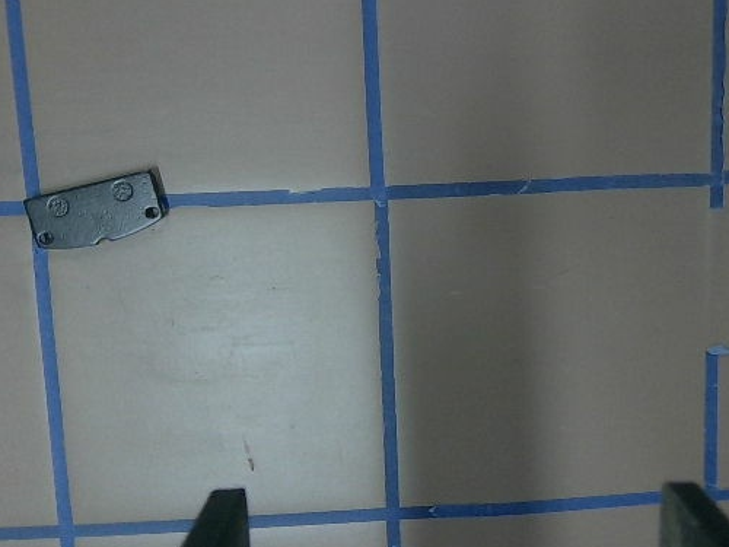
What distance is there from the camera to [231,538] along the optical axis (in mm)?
134

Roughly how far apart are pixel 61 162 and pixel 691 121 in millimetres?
442

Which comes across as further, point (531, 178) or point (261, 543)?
point (261, 543)

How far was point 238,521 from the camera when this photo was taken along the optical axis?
0.457ft

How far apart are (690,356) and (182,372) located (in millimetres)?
372

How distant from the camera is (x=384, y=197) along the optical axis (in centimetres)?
47.6

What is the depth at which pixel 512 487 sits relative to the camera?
50.7 centimetres

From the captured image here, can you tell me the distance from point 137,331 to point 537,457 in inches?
12.05

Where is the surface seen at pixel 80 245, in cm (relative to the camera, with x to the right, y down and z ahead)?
(-19.5, -1.9, 47.5)

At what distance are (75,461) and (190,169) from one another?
0.754 feet

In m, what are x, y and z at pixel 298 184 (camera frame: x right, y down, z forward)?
(-0.046, -0.063, 0.476)

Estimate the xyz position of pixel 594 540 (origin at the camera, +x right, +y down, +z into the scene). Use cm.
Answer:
(17.5, 20.3, 51.2)

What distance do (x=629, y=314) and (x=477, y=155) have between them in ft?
0.529

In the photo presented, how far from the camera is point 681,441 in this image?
50.0cm

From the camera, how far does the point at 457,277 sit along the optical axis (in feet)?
1.589

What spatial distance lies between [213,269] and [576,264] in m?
0.260

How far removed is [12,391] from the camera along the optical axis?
19.67 inches

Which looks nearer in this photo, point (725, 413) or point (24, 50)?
point (24, 50)

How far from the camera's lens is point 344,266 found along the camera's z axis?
484 millimetres

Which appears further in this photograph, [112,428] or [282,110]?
[112,428]

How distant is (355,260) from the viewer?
48.3 centimetres
